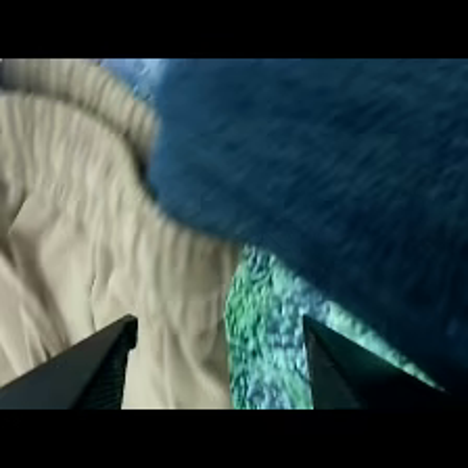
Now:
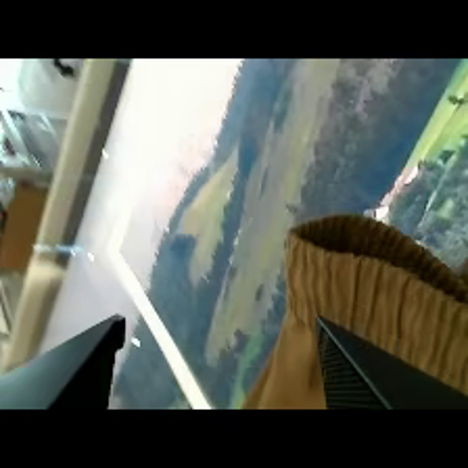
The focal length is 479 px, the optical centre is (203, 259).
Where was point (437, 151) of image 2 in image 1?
out of view
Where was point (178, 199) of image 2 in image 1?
out of view
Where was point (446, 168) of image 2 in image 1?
out of view
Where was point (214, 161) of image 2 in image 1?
out of view
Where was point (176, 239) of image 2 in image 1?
out of view
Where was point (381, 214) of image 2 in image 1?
out of view
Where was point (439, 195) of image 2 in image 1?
out of view
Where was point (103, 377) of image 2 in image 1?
on the gripper
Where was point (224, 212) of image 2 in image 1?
out of view
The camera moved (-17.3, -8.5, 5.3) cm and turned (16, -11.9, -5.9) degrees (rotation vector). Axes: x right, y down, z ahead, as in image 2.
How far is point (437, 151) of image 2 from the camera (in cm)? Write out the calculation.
Match in image 1: out of view, so can't triangulate
Estimated depth ≈ 29.7 cm
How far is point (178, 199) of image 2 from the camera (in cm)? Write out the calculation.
Match in image 1: out of view, so can't triangulate
Estimated depth ≈ 53.9 cm
